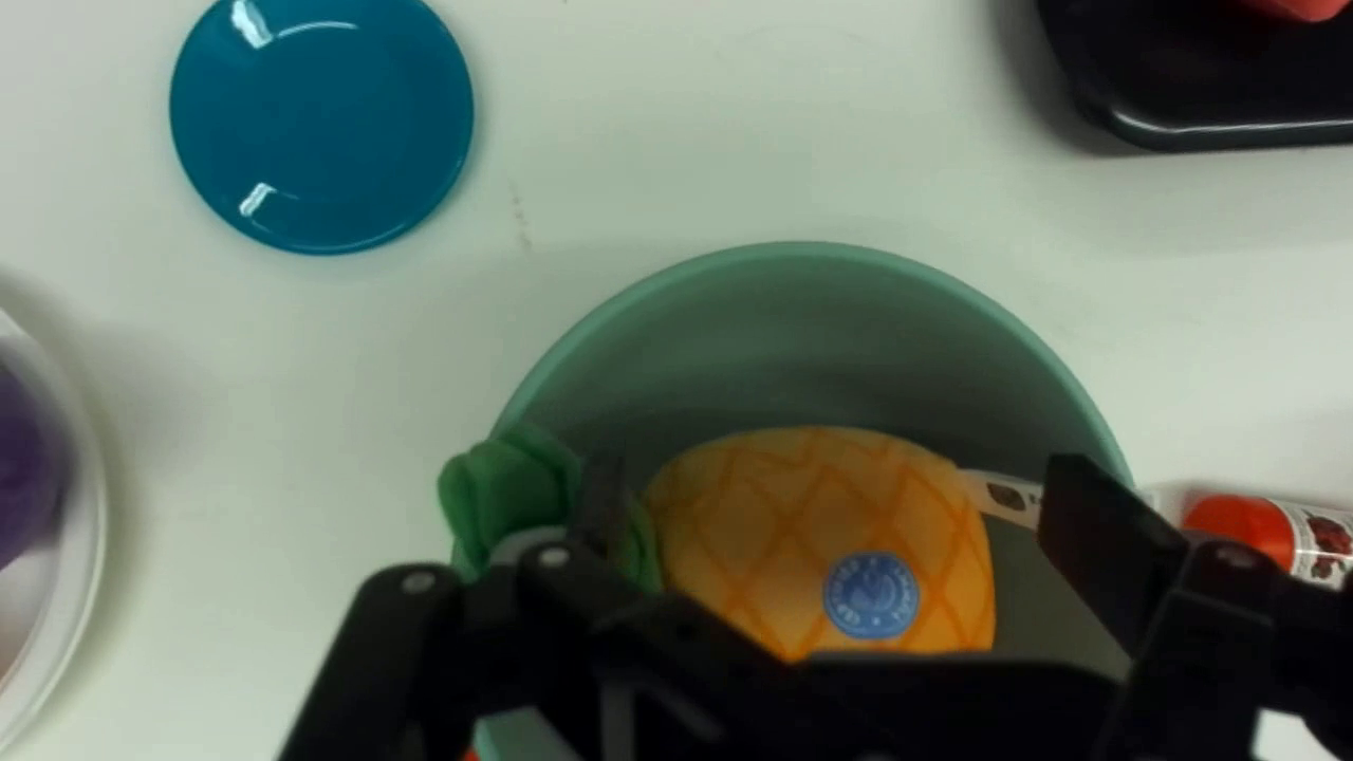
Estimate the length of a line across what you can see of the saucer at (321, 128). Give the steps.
Real span ~ 10.0 cm
Opposite edges: (170, 127), (473, 127)
Span in pixels = 473 - 170 = 303 px
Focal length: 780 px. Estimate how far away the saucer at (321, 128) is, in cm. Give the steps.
Distance = focal length * real span / span in pixels = 780 * 10.0 / 303 = 25.7 cm
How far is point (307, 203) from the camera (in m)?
0.263
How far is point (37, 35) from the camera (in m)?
0.265
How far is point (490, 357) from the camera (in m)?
0.267
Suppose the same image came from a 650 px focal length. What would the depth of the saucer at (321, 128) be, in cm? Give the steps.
Distance = focal length * real span / span in pixels = 650 * 10.0 / 303 = 21.5 cm
